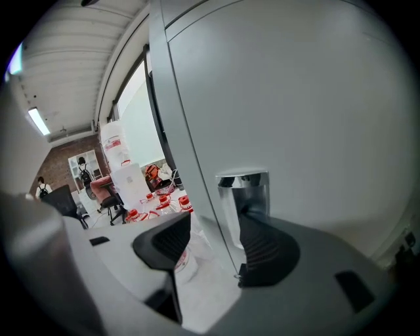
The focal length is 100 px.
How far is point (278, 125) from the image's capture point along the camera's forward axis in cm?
5.0

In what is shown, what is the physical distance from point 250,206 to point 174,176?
113.8 centimetres

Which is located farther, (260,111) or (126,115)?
(126,115)

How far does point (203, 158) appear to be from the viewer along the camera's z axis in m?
0.087

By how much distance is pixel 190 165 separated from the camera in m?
0.097

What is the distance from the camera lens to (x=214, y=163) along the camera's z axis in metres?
0.083

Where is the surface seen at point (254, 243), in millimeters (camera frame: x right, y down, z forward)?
(35, 65, 67)

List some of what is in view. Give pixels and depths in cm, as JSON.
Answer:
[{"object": "grey locker door", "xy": [296, 118], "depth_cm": 4.3}]

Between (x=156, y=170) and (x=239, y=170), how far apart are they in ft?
4.054

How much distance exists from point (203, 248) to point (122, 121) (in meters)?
2.839

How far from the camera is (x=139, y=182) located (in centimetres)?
91.6

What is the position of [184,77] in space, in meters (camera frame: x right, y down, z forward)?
(-0.024, -0.075, 0.067)

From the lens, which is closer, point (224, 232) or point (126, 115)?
point (224, 232)

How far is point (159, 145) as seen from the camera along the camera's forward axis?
1.335m

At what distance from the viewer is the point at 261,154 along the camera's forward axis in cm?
6.5

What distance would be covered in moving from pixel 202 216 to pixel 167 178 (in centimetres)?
115.7

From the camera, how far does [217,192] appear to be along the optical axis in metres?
0.092

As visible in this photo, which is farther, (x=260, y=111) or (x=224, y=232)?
(x=224, y=232)
